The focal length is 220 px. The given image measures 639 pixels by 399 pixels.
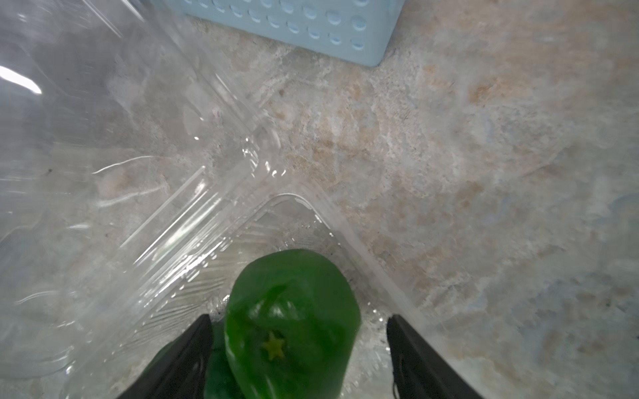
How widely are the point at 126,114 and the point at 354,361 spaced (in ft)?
0.876

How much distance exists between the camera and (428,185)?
0.156m

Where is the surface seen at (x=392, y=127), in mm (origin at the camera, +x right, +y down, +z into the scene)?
(59, -48, 160)

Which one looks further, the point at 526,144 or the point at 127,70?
the point at 127,70

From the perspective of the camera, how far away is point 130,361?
181 mm

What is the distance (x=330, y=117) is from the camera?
167 mm

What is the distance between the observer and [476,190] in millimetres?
152

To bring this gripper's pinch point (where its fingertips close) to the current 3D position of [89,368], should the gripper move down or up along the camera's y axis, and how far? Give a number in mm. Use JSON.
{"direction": "down", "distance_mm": 80}

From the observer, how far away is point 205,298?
176 mm

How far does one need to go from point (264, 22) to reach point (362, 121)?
0.093 metres

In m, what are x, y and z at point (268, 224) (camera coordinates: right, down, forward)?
(-0.033, 0.018, 0.171)

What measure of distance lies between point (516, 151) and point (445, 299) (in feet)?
0.340

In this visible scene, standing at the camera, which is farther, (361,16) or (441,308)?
(441,308)

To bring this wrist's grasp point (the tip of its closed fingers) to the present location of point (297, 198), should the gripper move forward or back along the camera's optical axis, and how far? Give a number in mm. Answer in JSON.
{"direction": "forward", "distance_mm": 73}

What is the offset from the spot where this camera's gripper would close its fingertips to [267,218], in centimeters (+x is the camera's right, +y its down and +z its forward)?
(-3.4, -3.7, 7.6)

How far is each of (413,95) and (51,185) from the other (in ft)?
1.053

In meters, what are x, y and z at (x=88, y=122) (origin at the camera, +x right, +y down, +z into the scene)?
(-0.205, -0.067, 0.206)

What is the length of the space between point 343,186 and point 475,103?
0.104 meters

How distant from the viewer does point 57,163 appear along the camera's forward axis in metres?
0.207

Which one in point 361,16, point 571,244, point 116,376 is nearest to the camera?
point 361,16

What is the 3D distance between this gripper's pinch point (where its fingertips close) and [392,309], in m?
0.084

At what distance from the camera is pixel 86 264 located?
193 mm

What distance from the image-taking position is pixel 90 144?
0.666 ft

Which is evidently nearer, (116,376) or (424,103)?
(424,103)

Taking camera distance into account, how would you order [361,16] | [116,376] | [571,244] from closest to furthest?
[361,16] < [571,244] < [116,376]

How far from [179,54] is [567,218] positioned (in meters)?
0.311

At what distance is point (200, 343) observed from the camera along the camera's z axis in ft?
0.291
